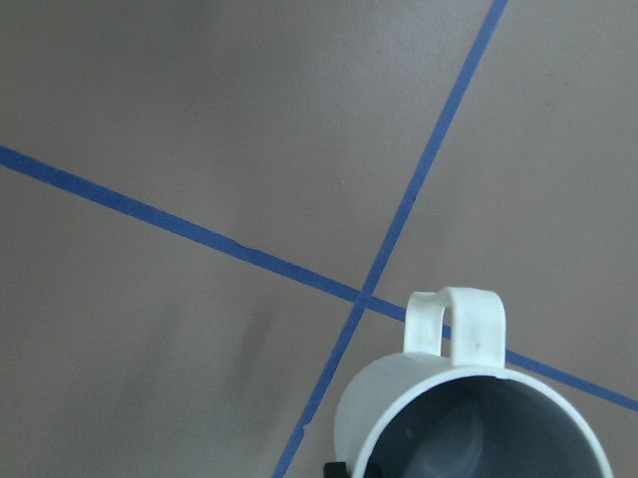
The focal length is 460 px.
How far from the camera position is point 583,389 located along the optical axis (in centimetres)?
41.2

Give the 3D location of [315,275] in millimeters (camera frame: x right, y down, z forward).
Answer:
(-2, 23, 315)

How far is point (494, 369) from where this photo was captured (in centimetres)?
16.0

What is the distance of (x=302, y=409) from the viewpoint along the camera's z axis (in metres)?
0.333

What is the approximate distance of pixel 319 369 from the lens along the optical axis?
1.085 feet

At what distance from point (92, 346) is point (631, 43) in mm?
439

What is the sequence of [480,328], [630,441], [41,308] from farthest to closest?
[630,441] > [41,308] > [480,328]

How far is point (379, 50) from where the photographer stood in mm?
294

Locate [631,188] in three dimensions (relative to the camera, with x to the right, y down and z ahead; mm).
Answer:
(258, -43, 380)

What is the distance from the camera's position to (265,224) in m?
0.297

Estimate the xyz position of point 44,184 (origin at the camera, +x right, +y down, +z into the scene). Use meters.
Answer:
(-0.152, -0.031, 0.256)

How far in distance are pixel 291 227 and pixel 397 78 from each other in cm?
12.0

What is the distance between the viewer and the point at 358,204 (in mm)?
313

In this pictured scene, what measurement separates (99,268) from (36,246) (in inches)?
1.37

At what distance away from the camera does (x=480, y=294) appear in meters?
0.167

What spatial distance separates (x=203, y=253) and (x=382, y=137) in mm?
139

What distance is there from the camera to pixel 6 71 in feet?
0.787

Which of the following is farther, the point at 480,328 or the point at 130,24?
the point at 130,24

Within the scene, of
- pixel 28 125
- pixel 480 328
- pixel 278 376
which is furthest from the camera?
pixel 278 376

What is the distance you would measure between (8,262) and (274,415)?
19.4 cm

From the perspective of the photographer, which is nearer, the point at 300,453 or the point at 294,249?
the point at 294,249

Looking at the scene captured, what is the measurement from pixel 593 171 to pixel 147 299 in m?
0.345

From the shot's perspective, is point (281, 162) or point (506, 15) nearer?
point (281, 162)
